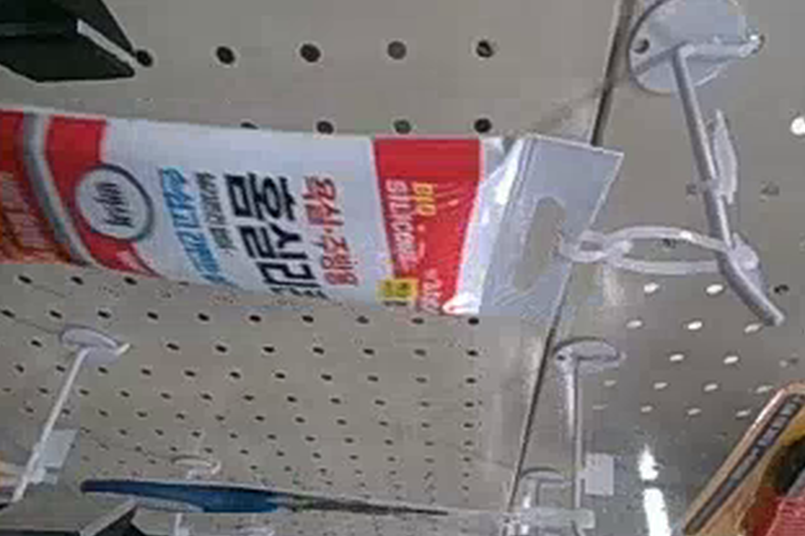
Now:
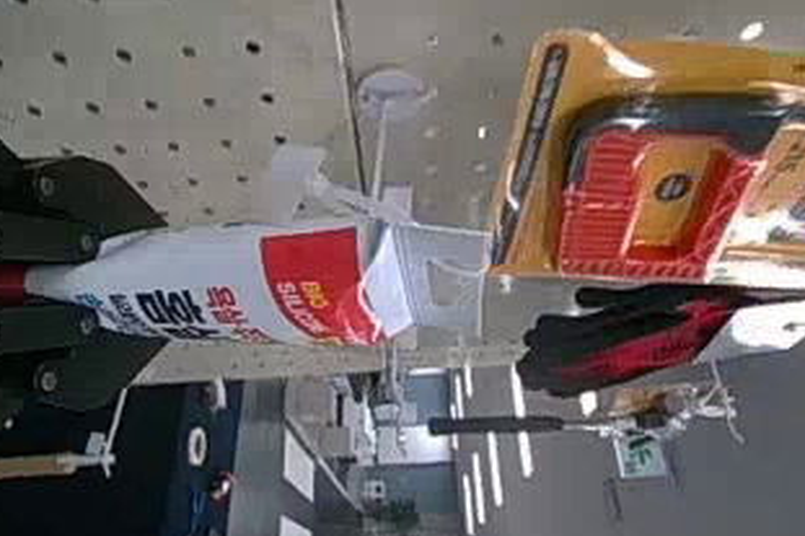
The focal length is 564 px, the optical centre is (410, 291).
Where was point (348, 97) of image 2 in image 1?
[544, 355]
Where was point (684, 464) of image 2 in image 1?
out of view
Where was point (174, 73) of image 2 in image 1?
[400, 332]
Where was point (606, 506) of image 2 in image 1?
out of view
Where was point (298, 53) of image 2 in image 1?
[513, 325]
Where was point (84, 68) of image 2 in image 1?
[326, 324]
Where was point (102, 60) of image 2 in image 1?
[343, 321]
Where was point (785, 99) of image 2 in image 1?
out of view
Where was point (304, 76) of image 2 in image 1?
[511, 340]
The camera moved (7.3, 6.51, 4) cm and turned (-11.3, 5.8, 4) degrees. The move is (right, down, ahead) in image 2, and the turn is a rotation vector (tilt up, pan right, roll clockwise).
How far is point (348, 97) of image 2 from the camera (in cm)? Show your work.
In image 1: (544, 355)
Lens distortion: small
With the camera's turn undone = (544, 355) rotated by (11.3, -5.8, -4) degrees = (485, 236)
Shift in y = 236 - 97 = 139 px
Pixels from centre = 236 - 291 = -55 px
Depth = (focal length × move down - pixels from centre × move ahead) / shift = (564 × 6.51 - (-55) × 4) / 139 = (3671.64 - (-220)) / 139 = 3891.64 / 139 = 28.0 cm
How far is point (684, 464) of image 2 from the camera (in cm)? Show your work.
In image 1: out of view, so can't triangulate
Depth ≈ 241.8 cm
